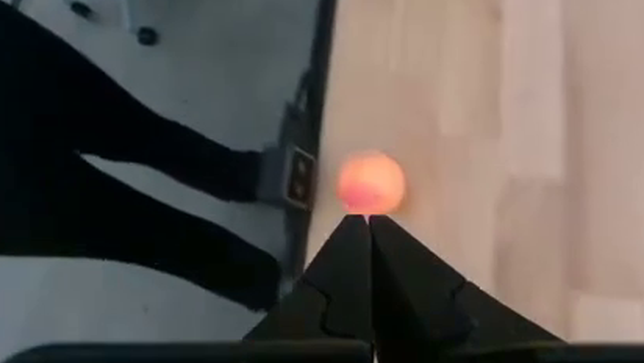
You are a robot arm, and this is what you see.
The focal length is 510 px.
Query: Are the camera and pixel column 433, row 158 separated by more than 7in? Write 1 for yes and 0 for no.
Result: 1
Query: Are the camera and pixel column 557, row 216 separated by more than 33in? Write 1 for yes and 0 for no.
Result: 0
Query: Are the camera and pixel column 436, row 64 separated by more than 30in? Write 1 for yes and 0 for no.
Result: 0
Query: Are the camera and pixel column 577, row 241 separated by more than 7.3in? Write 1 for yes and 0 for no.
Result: 1
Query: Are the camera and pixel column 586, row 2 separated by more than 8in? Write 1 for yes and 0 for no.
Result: 1
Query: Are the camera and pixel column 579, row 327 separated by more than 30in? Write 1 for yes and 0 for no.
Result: 0
